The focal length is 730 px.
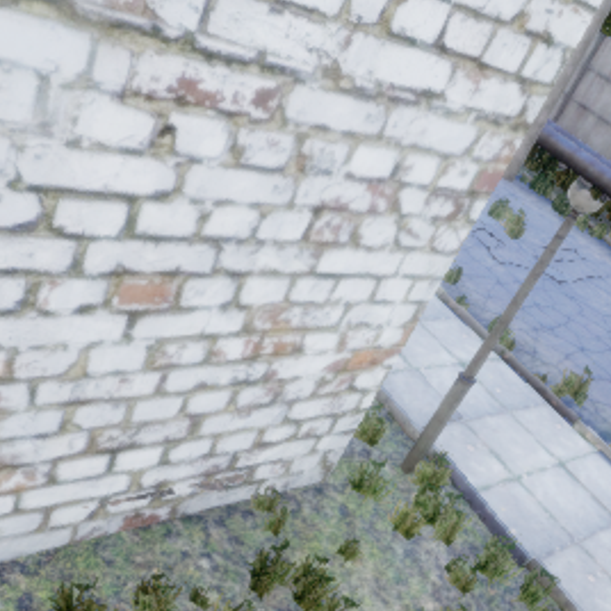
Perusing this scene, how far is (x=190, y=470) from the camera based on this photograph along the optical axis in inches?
220

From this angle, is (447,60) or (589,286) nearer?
(447,60)

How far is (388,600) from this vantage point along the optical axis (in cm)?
599

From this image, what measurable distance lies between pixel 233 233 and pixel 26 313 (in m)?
1.22

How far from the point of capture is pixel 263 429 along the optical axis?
19.1 feet

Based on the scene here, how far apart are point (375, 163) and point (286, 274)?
0.89 m

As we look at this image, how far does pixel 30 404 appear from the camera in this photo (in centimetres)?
429

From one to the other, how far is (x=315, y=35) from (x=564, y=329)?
10.2 m

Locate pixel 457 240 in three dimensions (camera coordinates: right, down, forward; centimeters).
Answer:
(117, -46, 569)

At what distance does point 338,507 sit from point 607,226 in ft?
53.5

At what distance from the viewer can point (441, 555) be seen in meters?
6.72

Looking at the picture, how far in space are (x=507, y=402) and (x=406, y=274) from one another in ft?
16.1

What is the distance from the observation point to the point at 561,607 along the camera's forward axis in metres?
6.70

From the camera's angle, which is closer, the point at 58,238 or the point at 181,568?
the point at 58,238

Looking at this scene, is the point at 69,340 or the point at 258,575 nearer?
the point at 69,340

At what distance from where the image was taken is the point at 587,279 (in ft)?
51.7

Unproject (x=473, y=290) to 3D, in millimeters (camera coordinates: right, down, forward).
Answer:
(2901, -180, 12622)

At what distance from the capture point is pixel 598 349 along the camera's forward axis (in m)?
12.7

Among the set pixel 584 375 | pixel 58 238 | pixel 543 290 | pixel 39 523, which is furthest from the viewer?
pixel 543 290

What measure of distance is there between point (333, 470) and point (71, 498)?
2.92 metres

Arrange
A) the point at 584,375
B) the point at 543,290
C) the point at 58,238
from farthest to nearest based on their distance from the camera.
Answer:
the point at 543,290, the point at 584,375, the point at 58,238

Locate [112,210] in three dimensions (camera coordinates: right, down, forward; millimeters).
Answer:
(-957, -440, 3834)

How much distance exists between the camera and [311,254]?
4.86 meters
